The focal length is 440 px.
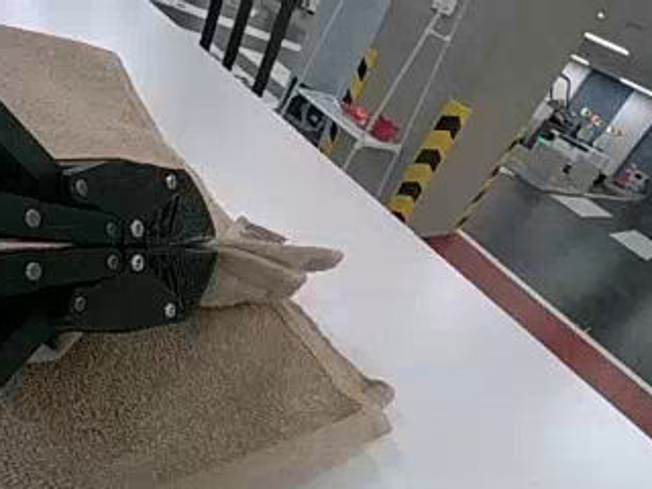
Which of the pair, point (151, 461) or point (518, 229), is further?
point (518, 229)

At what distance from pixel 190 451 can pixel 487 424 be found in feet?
0.576

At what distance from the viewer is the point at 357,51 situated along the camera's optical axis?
2.449 m

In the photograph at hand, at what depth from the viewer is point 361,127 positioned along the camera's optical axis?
2.124 metres

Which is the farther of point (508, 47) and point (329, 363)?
point (508, 47)

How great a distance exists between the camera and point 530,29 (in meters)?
1.968

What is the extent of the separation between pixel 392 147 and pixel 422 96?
0.913 feet

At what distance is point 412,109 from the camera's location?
2.217 metres

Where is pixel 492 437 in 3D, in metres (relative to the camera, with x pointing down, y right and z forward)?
(0.115, 0.099, 0.255)

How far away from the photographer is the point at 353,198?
0.466 meters

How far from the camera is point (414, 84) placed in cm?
220.1

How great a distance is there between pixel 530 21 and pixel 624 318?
2.318 meters

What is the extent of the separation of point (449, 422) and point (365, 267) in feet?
0.466

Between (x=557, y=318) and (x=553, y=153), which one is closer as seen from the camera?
(x=557, y=318)

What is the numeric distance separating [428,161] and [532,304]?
1124 millimetres

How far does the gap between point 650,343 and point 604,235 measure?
9.218 feet

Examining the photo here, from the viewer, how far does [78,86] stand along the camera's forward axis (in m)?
0.366

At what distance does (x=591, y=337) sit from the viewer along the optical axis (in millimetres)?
2546

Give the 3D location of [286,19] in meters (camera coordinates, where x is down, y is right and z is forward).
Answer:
(-1.103, -0.191, 2.175)

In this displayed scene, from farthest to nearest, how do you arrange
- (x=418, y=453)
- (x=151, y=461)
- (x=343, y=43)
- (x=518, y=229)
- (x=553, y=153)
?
(x=553, y=153) > (x=518, y=229) > (x=343, y=43) > (x=418, y=453) > (x=151, y=461)

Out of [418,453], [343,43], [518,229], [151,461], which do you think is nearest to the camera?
[151,461]

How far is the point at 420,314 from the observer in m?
0.336

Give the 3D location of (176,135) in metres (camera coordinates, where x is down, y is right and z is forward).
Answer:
(-0.099, -0.135, 0.413)
